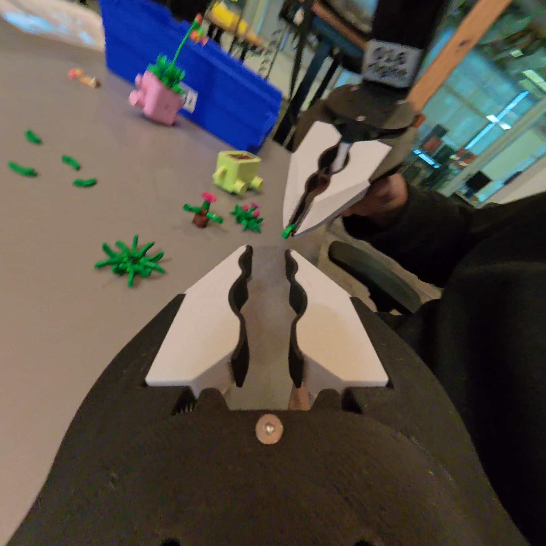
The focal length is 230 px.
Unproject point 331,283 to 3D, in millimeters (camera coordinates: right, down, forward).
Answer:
(26, 5, 102)

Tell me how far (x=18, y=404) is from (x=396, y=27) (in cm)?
31.0

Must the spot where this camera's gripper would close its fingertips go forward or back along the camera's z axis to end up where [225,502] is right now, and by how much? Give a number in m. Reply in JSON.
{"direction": "back", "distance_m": 0.112}

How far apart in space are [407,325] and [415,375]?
193mm

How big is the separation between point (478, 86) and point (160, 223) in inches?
252.25

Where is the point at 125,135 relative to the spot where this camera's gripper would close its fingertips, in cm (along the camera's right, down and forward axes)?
(-18.9, -16.2, 14.1)

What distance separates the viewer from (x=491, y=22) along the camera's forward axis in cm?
178.1

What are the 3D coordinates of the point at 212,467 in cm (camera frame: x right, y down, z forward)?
(-1.2, 3.8, 4.5)

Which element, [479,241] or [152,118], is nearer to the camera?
[479,241]

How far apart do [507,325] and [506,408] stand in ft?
0.196

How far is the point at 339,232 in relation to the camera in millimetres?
2246

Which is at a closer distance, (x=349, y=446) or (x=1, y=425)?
(x=349, y=446)

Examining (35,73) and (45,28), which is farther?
(45,28)

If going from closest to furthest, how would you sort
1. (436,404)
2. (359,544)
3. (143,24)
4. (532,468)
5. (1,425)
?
(359,544) < (436,404) < (1,425) < (532,468) < (143,24)

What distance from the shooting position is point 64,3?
0.499 meters

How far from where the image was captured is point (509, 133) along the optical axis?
2.851 m

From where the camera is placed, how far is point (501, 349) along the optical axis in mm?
164

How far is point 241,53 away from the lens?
396.8 centimetres

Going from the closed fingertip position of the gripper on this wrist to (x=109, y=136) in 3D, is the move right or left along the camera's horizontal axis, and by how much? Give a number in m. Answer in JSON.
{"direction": "left", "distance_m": 0.197}

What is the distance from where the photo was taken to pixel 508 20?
3.168 meters

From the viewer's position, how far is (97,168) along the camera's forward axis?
0.231 meters

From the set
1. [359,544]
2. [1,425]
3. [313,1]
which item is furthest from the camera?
[313,1]

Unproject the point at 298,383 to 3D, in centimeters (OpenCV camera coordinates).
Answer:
(2.0, 8.5, 17.6)

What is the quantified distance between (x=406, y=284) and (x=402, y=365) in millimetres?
481

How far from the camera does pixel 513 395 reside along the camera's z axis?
5.68 inches

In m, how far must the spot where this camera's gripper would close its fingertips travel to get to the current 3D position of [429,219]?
0.242

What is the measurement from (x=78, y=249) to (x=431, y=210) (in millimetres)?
363
